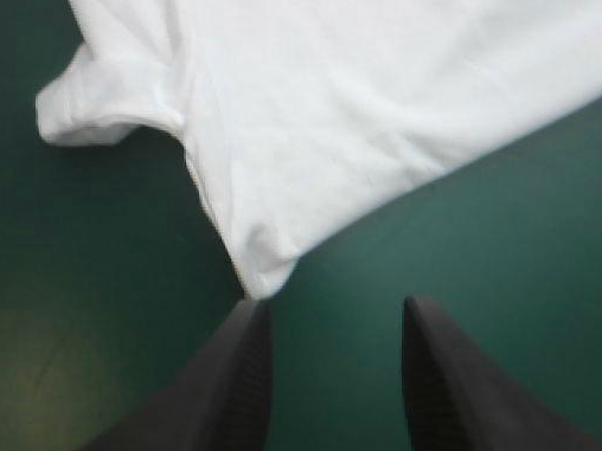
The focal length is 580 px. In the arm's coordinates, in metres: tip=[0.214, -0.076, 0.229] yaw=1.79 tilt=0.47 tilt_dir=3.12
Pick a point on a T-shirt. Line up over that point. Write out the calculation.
T-shirt: pixel (328, 70)
Going straight down, the gripper lands at: (298, 285)
Offset right in the picture ≈ 0.015 m
Offset up in the picture ≈ 0.099 m
Picture right, in the arm's axes = (cos(yaw), sin(yaw)) = (cos(1.79), sin(1.79)) = (-0.217, 0.976)
Picture up, in the arm's axes = (-sin(yaw), cos(yaw)) = (-0.976, -0.217)
Move = offset right × picture right + offset up × picture up = 0.015 × (-0.217, 0.976) + 0.099 × (-0.976, -0.217) = (-0.100, -0.007) m
Goal = tip + move = (0.214, -0.076) + (-0.100, -0.007) = (0.114, -0.083) m
Distance to move = √((-0.100)² + (-0.007)²) = 0.100 m
Lined up already (within 0.02 m)? 0.100 ≥ 0.02, so no
